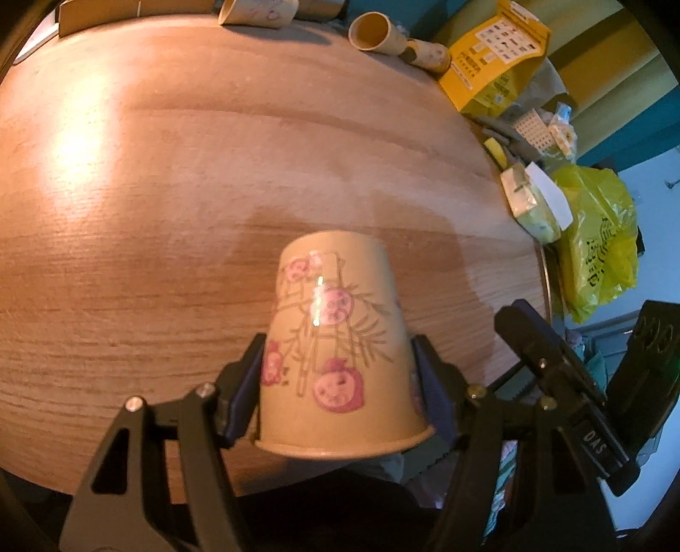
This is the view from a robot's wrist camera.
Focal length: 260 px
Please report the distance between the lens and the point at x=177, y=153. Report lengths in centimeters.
12.6 cm
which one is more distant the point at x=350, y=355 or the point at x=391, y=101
The point at x=391, y=101
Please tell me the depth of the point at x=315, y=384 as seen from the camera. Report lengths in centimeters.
7.5 cm
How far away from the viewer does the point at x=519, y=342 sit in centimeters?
11.1 cm
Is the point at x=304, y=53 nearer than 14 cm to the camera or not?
No
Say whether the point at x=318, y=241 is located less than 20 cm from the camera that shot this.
Yes
